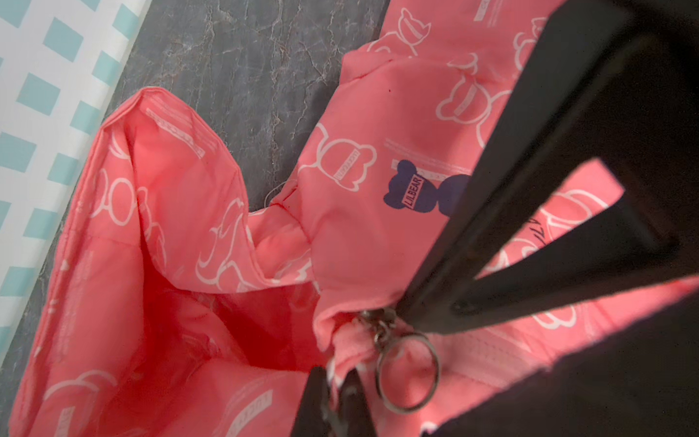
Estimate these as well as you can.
What's the camera depth reading for the spot at pixel (461, 6)? roughly 26 cm
How far apart, point to point, are the spot at pixel (461, 6) and the spot at pixel (127, 30)? roughly 38 cm
Which lies at the greater depth: the spot at pixel (302, 49) or the spot at pixel (312, 432)? the spot at pixel (302, 49)
What's the distance to the spot at pixel (29, 123) from the camera position? roughly 31 cm
How far off is the spot at pixel (109, 28) from whoever took this picture? roughly 36 cm
Find the depth of the spot at pixel (127, 30). roughly 37 cm
